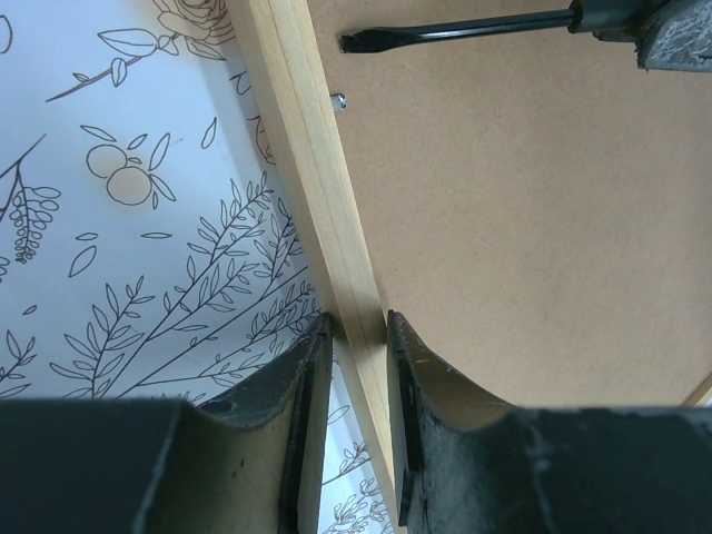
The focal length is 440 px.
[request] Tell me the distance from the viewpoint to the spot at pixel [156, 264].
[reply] approx. 117 mm
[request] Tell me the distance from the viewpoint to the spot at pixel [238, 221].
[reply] approx. 127 mm
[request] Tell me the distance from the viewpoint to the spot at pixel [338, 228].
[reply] approx. 131 mm
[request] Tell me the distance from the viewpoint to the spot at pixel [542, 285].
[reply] approx. 206 mm
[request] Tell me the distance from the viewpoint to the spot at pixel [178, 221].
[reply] approx. 118 mm
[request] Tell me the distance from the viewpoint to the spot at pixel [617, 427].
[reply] approx. 33 mm
